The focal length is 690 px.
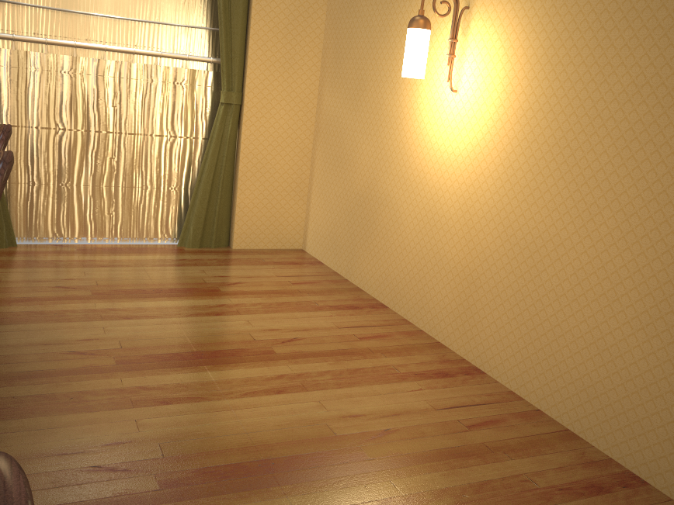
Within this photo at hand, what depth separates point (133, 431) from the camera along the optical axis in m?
2.40

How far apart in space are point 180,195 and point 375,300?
171 cm

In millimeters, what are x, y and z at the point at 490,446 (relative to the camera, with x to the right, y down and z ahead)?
(572, 724, 2603)

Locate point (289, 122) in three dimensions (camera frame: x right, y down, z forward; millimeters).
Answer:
(-347, -942, 4974)

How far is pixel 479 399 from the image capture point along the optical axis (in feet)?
9.84

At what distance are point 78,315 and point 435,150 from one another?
201 cm

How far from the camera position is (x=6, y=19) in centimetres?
424

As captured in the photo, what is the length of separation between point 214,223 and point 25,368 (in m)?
2.32

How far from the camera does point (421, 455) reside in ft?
8.13

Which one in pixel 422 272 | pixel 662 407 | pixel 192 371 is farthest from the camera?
pixel 422 272

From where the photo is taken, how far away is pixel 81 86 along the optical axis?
4.49 meters

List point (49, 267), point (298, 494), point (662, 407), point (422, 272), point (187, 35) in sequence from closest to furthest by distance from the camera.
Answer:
point (298, 494), point (662, 407), point (422, 272), point (49, 267), point (187, 35)

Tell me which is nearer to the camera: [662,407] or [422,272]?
[662,407]

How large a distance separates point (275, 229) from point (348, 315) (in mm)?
1471

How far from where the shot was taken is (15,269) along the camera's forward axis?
157 inches

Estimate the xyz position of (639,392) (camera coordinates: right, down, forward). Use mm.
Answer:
(1084, 501, 2509)

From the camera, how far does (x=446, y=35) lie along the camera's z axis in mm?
3553

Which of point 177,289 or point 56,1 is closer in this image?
point 177,289

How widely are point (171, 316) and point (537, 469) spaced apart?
195cm

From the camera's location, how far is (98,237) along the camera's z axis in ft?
15.7

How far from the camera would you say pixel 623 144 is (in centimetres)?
256

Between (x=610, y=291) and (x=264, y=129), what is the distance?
9.67 ft
